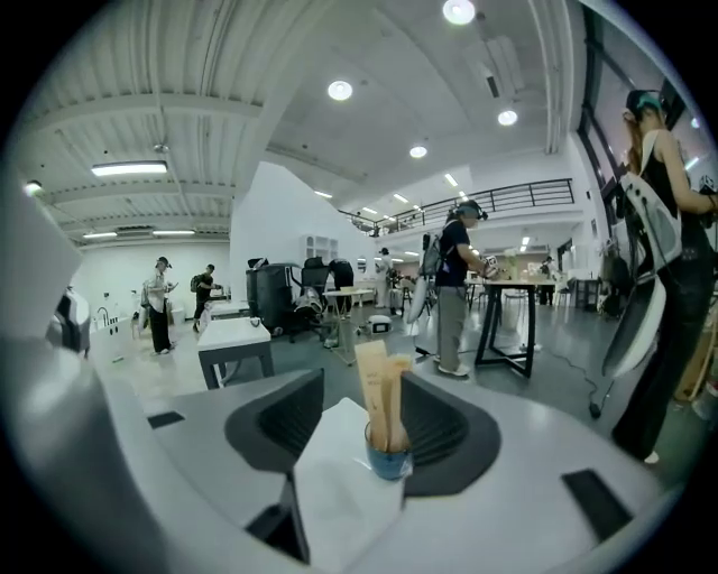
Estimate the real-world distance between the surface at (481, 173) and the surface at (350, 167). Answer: around 4.91 meters
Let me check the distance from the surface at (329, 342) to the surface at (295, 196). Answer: around 3.39 meters
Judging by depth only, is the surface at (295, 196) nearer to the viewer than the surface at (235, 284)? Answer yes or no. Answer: no
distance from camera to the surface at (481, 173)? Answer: around 4.40 meters
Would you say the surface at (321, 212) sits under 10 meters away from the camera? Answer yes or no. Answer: yes
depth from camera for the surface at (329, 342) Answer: around 1.98 meters
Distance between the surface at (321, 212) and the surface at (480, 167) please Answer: around 5.61 meters
